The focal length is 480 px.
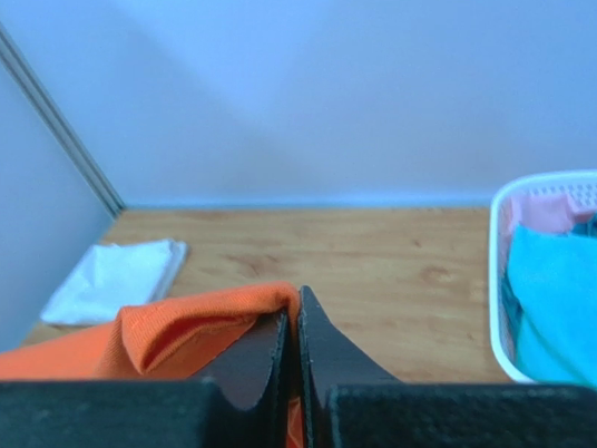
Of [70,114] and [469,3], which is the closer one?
[469,3]

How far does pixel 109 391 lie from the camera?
0.03m

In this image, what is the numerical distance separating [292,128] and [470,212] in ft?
1.11

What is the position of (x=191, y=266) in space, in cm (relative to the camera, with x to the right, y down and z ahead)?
(-20.3, 8.1, 90.3)

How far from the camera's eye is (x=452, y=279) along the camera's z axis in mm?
714

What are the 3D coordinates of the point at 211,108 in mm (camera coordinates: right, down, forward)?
(-159, -210, 879)

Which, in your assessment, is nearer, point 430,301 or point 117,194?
point 430,301

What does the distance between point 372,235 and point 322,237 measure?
9.1cm

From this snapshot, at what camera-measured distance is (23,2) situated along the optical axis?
0.83 meters

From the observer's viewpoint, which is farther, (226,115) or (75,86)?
(75,86)

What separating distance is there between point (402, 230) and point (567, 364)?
0.36 meters

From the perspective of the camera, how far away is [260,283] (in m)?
0.82

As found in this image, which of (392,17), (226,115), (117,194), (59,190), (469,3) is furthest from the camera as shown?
(117,194)

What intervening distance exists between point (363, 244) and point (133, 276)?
43.4 centimetres

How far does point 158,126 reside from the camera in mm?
949

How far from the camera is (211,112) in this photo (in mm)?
884

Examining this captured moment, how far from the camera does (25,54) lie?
91.1cm

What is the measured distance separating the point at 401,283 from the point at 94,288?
0.57 m

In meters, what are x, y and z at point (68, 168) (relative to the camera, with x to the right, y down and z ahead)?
(-0.509, -0.122, 1.060)

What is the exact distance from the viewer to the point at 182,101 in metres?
0.89

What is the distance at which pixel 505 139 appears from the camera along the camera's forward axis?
75.0cm

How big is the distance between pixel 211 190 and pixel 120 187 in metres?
0.25

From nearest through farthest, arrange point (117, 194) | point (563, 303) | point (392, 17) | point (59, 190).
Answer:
point (563, 303)
point (392, 17)
point (59, 190)
point (117, 194)
